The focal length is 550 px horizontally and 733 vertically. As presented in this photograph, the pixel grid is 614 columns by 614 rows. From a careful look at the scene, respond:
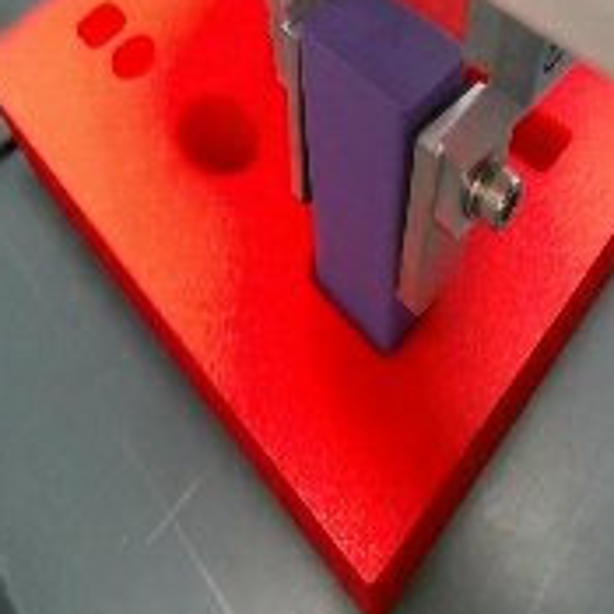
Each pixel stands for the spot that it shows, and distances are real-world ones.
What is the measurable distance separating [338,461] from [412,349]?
0.033m

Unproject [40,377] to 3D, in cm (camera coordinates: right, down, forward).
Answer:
(-11.0, 2.2, 23.2)

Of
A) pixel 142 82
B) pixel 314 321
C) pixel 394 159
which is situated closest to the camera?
pixel 394 159

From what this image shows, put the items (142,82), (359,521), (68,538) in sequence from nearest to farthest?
1. (359,521)
2. (68,538)
3. (142,82)

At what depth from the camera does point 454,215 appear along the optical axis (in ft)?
0.354

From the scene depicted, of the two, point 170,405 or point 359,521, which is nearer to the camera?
point 359,521

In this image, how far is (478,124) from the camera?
105 millimetres

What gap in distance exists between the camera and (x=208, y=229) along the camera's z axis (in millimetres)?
193

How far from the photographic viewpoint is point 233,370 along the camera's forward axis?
0.167 meters

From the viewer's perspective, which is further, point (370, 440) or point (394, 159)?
point (370, 440)

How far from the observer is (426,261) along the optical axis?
0.399ft

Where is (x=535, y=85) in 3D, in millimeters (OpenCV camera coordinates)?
(41, -30, 98)

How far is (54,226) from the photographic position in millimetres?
267

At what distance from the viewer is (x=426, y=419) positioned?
0.155 meters

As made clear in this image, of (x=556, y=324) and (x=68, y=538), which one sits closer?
(x=556, y=324)

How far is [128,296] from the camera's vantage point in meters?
0.238

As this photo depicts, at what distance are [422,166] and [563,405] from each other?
12.5cm

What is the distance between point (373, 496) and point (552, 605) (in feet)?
0.237

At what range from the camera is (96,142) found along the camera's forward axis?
21.8cm

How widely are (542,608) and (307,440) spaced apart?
8.9cm

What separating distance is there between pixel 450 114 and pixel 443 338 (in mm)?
66

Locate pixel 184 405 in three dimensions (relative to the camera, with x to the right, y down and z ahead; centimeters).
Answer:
(-4.8, 2.9, 21.8)

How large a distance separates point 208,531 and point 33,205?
0.158 meters
